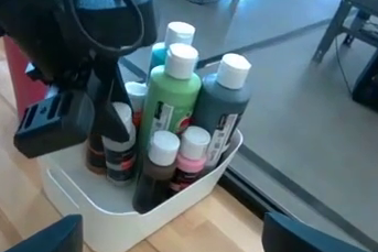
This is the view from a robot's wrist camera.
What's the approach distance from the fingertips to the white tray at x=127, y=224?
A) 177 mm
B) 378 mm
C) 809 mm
A
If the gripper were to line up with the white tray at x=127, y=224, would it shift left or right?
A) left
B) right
A
